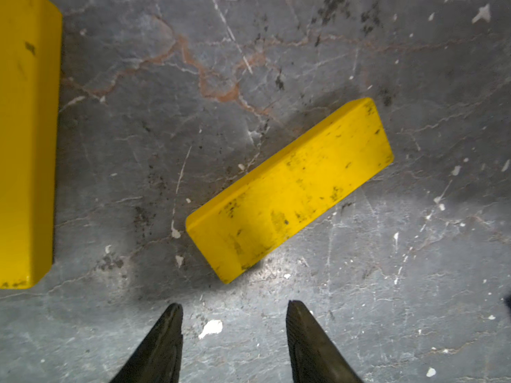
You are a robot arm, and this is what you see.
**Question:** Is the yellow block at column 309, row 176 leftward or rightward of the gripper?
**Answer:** right

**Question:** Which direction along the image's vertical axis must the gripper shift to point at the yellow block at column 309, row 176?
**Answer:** up

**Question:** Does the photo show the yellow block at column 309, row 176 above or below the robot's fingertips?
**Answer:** above

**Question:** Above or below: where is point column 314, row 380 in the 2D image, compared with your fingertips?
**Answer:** below

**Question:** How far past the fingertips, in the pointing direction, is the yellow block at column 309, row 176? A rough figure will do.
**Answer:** about 0.02 metres

